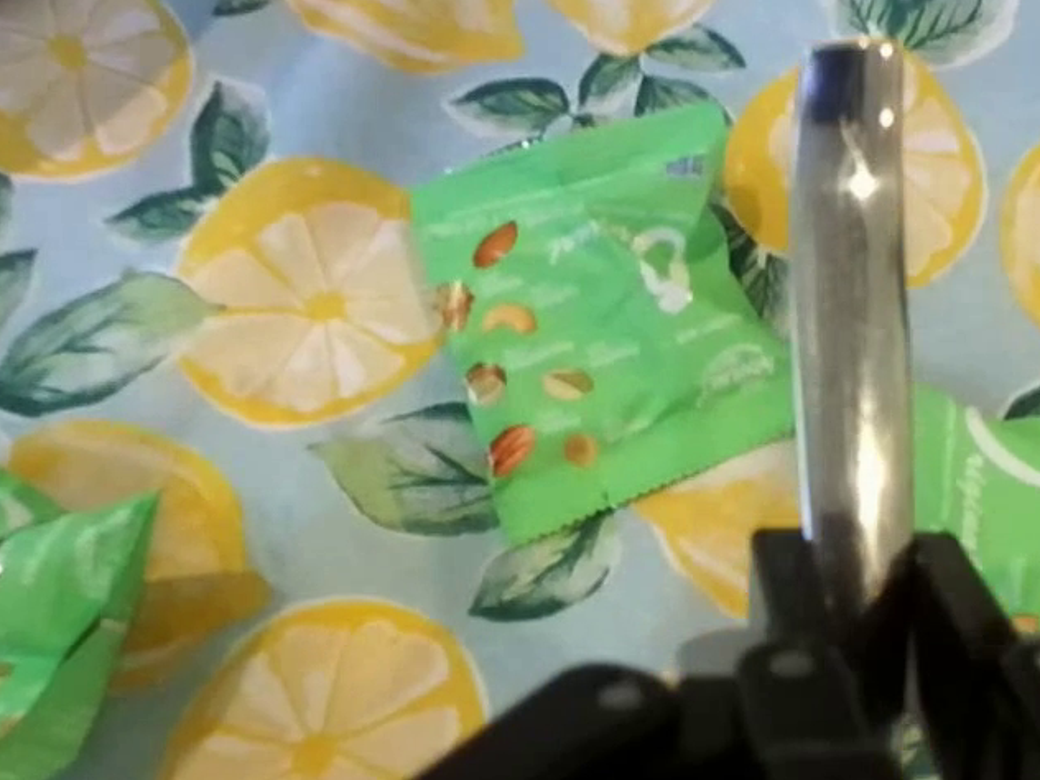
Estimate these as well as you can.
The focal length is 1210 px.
- How long do you think the metal spoon located at (851, 293) is?
- 77mm
- Can you estimate how wide the metal spoon located at (851, 293) actually is?
- 16mm
- How far does the camera sit from the metal spoon located at (851, 293)?
- 159mm
